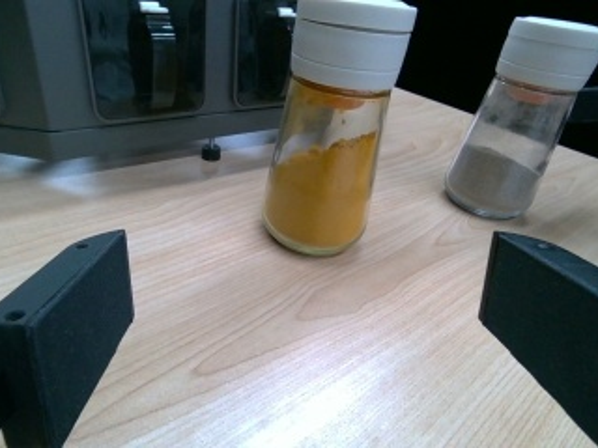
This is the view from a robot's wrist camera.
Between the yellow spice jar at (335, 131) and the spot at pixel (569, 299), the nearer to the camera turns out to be the spot at pixel (569, 299).
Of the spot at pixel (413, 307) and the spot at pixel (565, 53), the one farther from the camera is the spot at pixel (565, 53).
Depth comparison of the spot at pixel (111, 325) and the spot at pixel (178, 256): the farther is the spot at pixel (178, 256).
